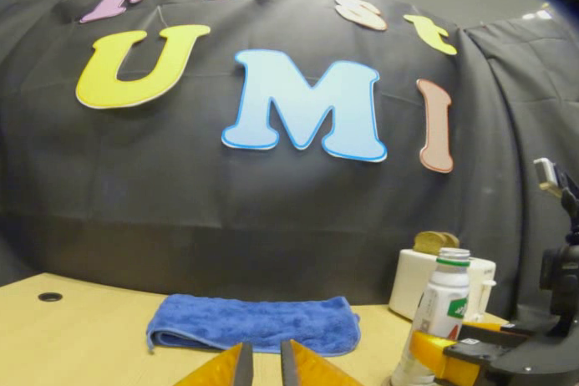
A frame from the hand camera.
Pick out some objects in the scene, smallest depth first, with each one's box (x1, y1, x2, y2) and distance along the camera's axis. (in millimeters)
blue towel: [147, 294, 360, 357], 450 mm
yellow letter U: [76, 25, 211, 109], 501 mm
blue letter M: [221, 49, 387, 162], 603 mm

